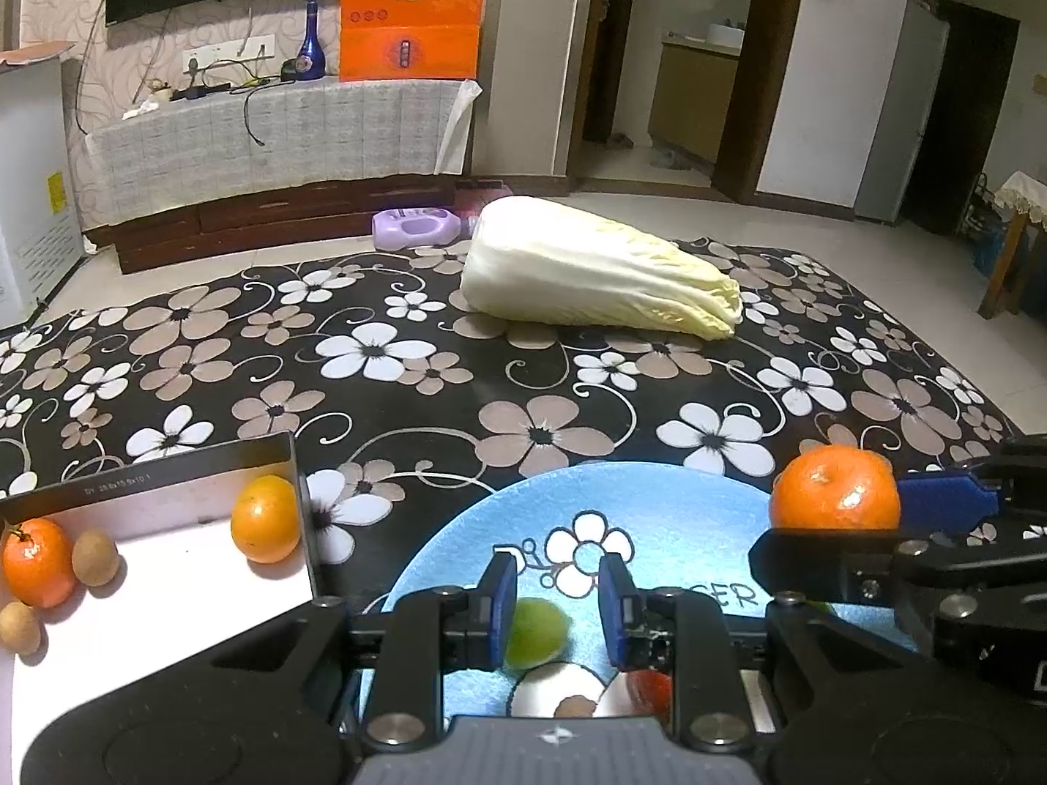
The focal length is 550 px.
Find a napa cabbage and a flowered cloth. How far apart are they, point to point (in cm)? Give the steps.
Napa cabbage: pixel (597, 280), depth ≈ 35.1 cm
Flowered cloth: pixel (195, 360), depth ≈ 31.4 cm
Gap across the image ≈ 28.1 cm
Depth gap = 35.1 - 31.4 = 3.7 cm
Total distance = √(gap across the image² + depth gap²) = √(28.1² + 3.7²) = 28.3 cm
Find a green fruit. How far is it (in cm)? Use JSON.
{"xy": [535, 633], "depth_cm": 19.5}
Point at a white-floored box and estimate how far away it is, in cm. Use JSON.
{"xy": [158, 492], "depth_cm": 19.8}
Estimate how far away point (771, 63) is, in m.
1.98
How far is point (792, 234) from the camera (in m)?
2.24
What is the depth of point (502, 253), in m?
0.33
